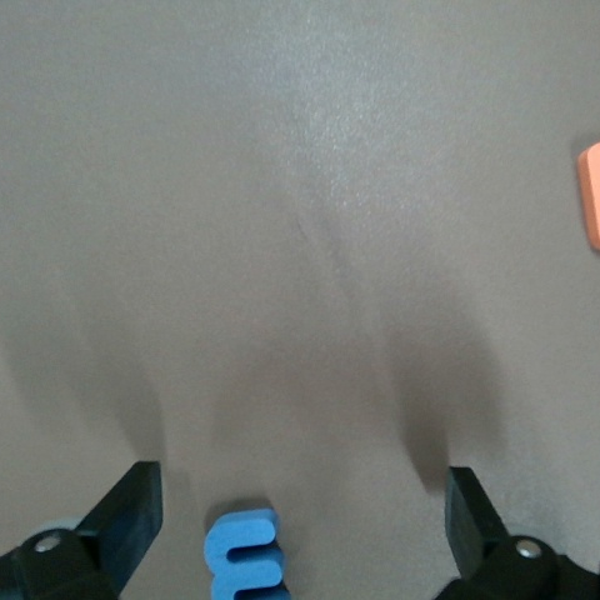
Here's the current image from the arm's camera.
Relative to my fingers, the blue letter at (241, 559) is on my left.
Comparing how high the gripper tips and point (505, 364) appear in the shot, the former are lower.
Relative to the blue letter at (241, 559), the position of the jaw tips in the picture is higher.
